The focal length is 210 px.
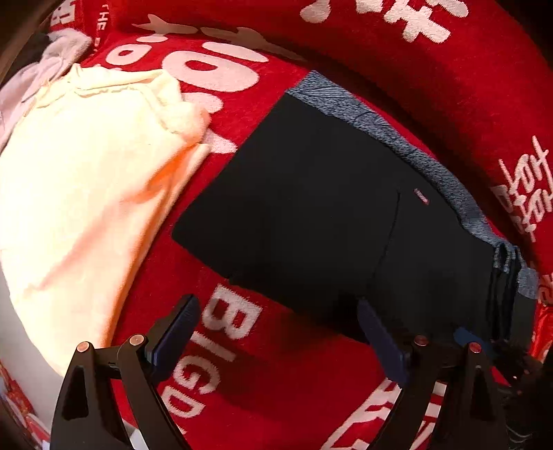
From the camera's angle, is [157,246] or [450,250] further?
[450,250]

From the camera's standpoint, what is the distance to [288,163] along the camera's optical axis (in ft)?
0.46

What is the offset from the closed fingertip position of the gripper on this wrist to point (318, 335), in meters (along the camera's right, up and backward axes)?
(0.029, -0.036, -0.009)

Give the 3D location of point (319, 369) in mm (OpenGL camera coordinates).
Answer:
(30, -100, -135)

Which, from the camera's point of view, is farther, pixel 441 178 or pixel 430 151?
pixel 430 151

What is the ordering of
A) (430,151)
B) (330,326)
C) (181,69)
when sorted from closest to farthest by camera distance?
(330,326) < (181,69) < (430,151)

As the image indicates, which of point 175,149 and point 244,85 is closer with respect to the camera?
point 175,149

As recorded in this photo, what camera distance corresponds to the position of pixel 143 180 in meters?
0.12

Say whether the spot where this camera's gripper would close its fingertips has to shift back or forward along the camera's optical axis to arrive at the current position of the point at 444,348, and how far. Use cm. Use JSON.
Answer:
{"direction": "back", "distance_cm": 7.5}

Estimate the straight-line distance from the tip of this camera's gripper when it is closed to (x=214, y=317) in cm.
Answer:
4.7

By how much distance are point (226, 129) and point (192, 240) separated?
4.11 inches

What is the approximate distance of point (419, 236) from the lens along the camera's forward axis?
150 mm

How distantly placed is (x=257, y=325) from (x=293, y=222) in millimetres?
72

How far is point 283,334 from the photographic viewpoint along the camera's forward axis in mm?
136

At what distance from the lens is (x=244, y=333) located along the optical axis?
0.13 meters

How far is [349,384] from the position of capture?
13.6 centimetres

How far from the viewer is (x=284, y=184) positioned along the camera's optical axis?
0.14 meters

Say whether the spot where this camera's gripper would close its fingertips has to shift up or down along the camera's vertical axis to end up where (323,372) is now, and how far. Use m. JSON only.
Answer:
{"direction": "down", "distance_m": 0.068}

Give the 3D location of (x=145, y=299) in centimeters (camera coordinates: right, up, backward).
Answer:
(-9.4, -4.5, -12.5)

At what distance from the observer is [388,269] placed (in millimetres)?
139

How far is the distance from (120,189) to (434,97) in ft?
0.98

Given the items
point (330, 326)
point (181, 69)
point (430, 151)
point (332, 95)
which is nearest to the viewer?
point (330, 326)

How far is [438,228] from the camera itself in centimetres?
15.7

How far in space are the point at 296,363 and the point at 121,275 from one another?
13.9cm

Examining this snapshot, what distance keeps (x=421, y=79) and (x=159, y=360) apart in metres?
0.28

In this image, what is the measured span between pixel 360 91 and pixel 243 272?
23.7cm

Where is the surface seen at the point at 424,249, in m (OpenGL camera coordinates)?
(0.124, -0.011, -0.150)
